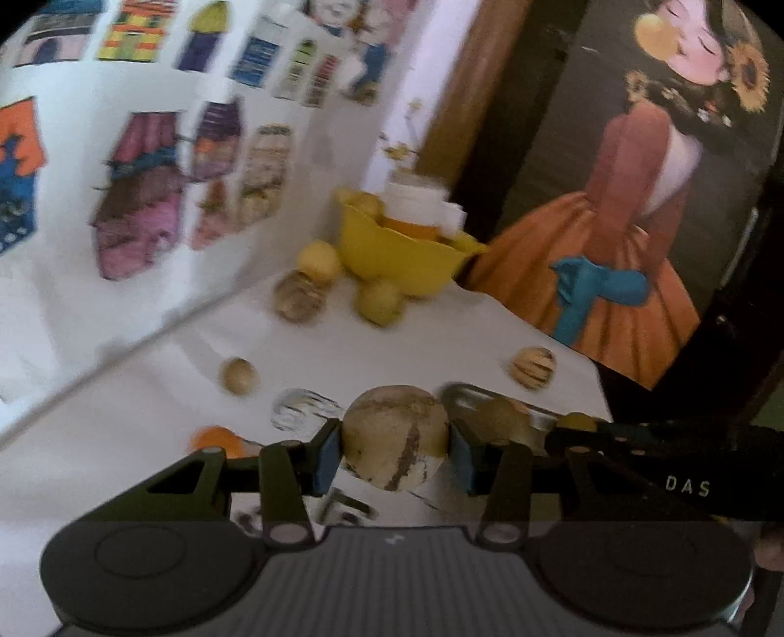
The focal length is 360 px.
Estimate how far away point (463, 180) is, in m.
0.732
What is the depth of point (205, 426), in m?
0.219
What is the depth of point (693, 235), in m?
0.609
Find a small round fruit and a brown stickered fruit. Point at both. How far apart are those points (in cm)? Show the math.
Small round fruit: at (238, 375), depth ≈ 24.9 cm
Brown stickered fruit: at (396, 432), depth ≈ 13.0 cm
Offset in the image plane ≈ 11.5 cm
Depth offset = 24.9 - 13.0 = 11.9 cm
Total distance = √(offset in the image plane² + depth offset²) = √(11.5² + 11.9²) = 16.5 cm
